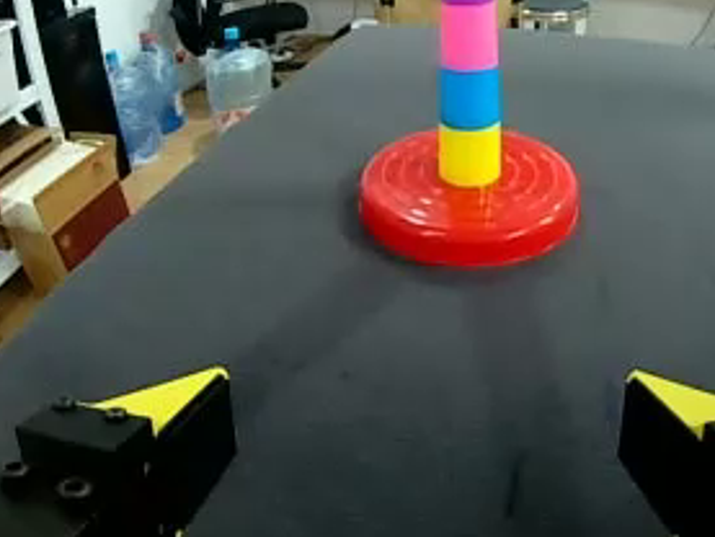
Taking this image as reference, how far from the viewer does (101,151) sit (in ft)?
4.975

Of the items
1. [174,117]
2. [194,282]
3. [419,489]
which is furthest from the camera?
[174,117]

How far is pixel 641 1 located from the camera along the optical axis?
2.349m

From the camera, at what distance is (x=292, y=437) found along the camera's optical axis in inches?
10.74

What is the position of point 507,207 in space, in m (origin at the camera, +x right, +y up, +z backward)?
(0.104, 0.042, -0.369)

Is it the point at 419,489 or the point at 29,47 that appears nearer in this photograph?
the point at 419,489

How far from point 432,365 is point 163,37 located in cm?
281.8

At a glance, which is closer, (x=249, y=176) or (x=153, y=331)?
(x=153, y=331)

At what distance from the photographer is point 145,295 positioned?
37.6 centimetres

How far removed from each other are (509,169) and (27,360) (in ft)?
1.281

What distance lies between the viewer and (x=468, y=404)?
10.91 inches

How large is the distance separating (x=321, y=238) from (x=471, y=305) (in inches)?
5.25

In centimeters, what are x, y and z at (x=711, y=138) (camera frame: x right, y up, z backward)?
(38.1, 13.3, -48.7)

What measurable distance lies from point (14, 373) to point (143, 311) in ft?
0.355

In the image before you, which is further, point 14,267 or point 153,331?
point 14,267

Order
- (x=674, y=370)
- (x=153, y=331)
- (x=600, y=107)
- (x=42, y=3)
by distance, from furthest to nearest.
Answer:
(x=42, y=3) → (x=600, y=107) → (x=153, y=331) → (x=674, y=370)

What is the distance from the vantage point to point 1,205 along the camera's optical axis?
1352 millimetres

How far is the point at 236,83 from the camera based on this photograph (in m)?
2.181

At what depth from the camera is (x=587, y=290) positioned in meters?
0.333

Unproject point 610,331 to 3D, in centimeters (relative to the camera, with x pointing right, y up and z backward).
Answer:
(14.9, -4.2, -30.0)

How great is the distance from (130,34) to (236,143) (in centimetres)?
230.6

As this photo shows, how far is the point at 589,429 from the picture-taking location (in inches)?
9.82

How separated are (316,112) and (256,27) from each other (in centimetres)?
220.2
